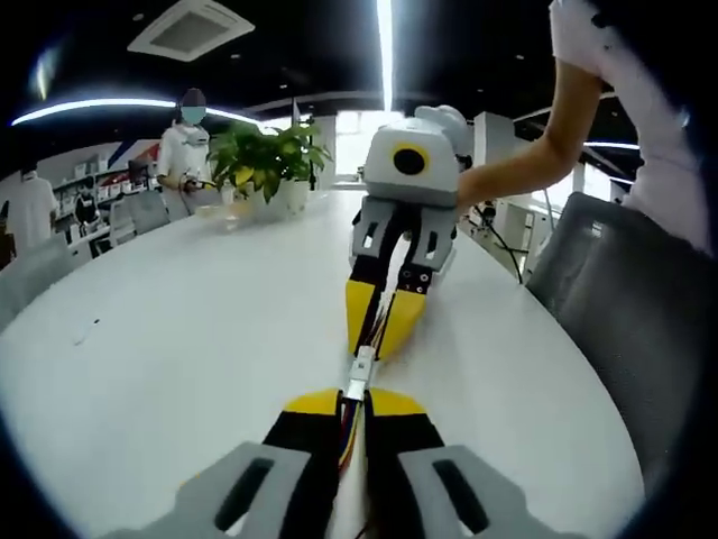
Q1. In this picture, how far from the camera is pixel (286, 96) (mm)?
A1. approximately 4009 mm

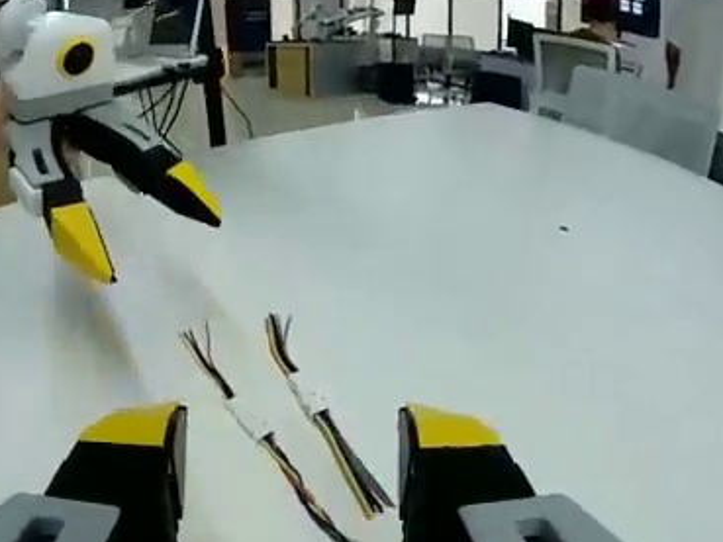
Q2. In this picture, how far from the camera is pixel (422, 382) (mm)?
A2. approximately 248 mm

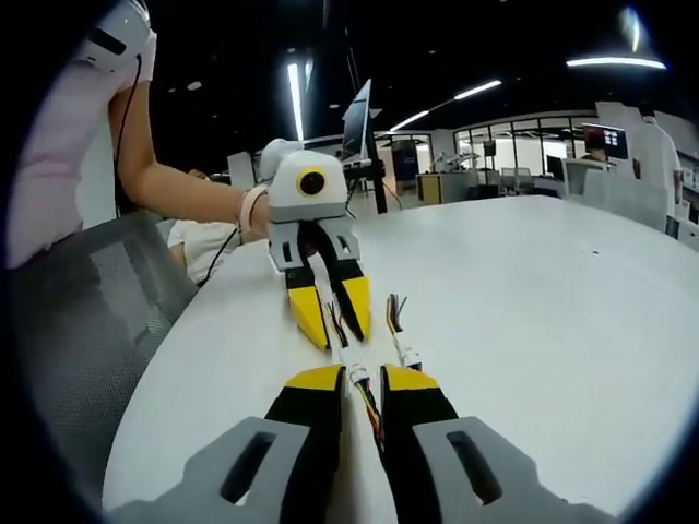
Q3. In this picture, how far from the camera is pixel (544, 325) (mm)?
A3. approximately 135 mm

